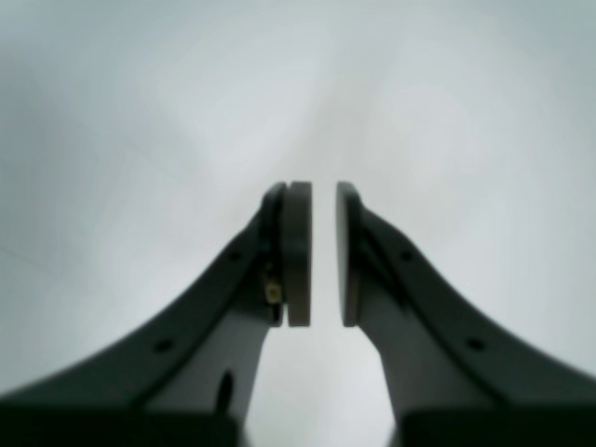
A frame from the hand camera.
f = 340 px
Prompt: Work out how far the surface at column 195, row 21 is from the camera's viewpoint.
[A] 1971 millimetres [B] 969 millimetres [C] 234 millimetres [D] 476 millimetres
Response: [C]

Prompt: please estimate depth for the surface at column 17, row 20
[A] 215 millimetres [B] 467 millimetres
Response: [A]

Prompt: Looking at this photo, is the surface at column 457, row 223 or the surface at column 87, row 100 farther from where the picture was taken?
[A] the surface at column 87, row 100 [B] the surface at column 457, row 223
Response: [B]

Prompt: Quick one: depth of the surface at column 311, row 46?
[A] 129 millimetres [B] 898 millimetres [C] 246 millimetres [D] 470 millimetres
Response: [C]

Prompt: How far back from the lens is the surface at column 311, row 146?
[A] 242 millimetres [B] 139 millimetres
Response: [A]

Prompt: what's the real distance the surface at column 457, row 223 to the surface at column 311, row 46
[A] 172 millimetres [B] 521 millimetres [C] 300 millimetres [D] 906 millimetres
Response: [A]

